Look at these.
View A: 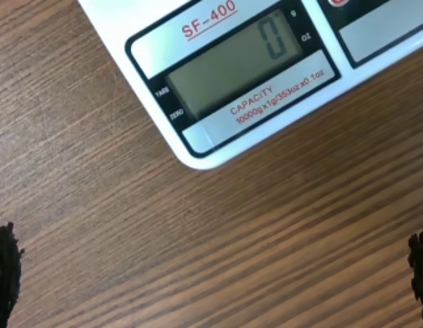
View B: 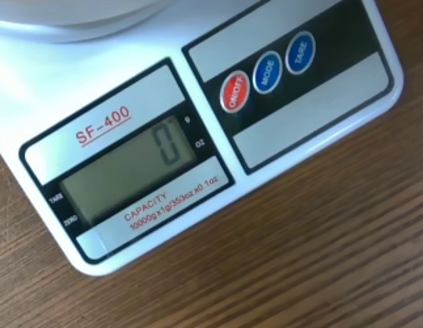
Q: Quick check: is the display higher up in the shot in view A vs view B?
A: yes
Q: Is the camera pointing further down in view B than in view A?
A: no
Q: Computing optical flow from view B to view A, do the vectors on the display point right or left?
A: right
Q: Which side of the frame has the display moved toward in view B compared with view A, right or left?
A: left
